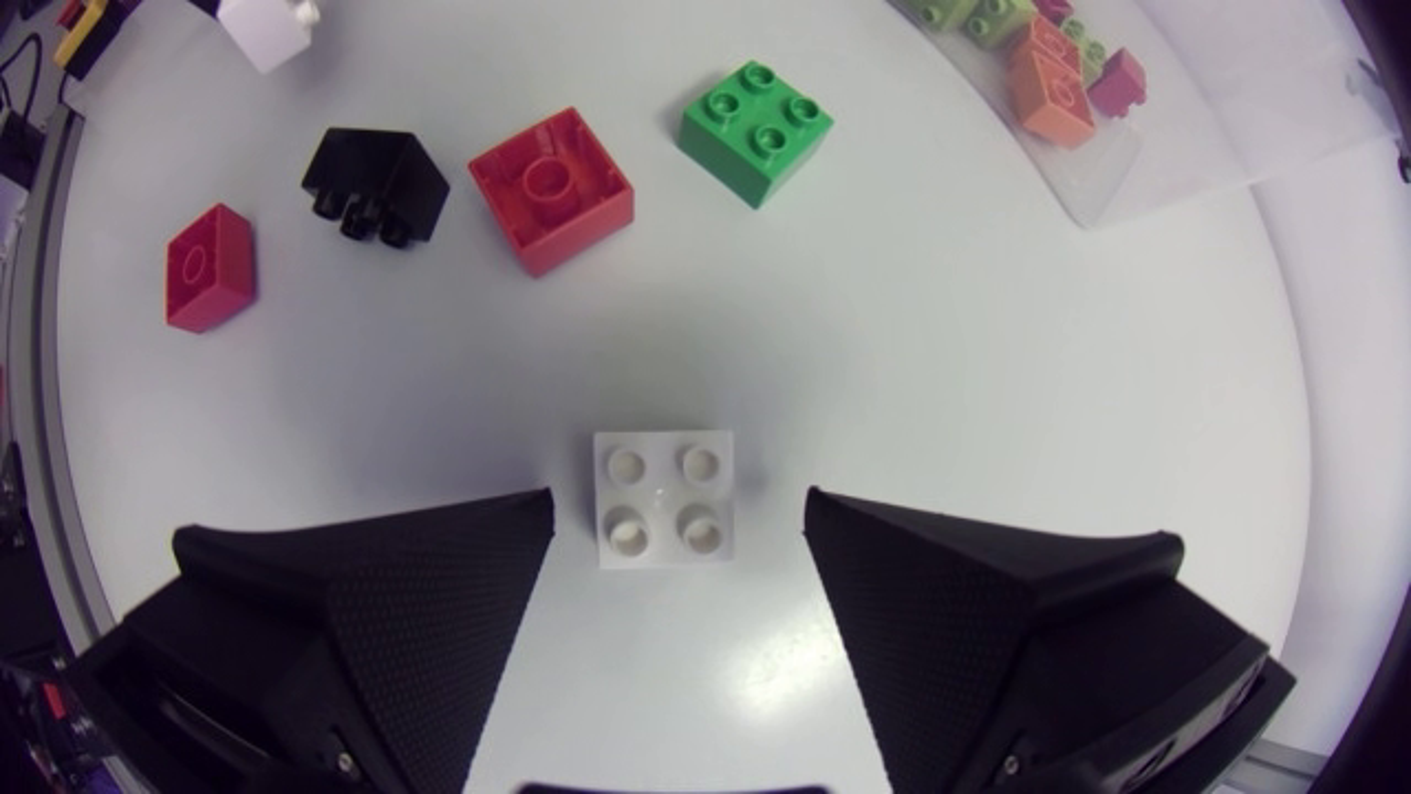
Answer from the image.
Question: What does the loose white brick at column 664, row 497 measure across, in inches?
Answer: about 1.2 in

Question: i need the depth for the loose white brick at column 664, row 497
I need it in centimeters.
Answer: about 10.9 cm

